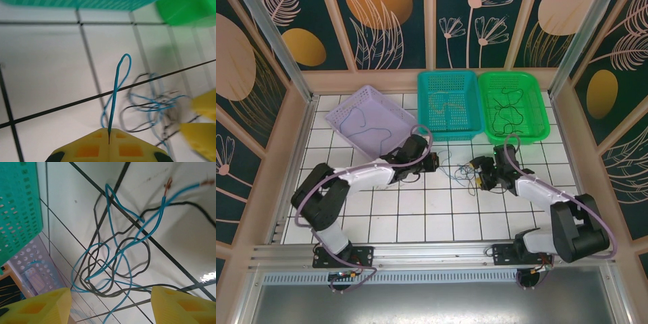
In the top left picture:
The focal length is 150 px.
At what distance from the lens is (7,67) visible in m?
0.14

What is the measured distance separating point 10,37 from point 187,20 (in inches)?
10.81

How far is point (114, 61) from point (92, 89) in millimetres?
56

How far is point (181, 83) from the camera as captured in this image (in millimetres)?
290

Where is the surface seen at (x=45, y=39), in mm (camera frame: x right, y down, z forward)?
(-72, -48, 168)

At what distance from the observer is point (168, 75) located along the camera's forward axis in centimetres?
27.3

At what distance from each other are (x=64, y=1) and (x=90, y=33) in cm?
5.3

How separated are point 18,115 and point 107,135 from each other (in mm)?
106

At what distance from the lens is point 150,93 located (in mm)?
239

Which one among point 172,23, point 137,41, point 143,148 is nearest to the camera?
point 143,148

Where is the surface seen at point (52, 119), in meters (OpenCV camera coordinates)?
(-0.059, 0.041, 0.156)

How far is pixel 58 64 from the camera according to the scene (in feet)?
0.56

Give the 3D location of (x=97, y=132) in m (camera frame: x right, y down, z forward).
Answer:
(-0.006, 0.030, 0.084)

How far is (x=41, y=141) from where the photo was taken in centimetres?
14.6

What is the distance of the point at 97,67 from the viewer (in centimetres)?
19.7

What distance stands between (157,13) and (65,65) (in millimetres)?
224

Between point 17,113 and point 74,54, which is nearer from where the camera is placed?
point 17,113

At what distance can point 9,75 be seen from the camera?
143 millimetres

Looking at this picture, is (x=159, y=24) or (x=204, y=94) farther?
(x=159, y=24)

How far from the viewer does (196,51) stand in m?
0.35

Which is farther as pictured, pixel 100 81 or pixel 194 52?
pixel 194 52

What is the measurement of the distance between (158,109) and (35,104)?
0.18 metres

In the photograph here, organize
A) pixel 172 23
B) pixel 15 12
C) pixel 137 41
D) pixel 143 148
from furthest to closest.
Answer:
pixel 172 23
pixel 137 41
pixel 15 12
pixel 143 148
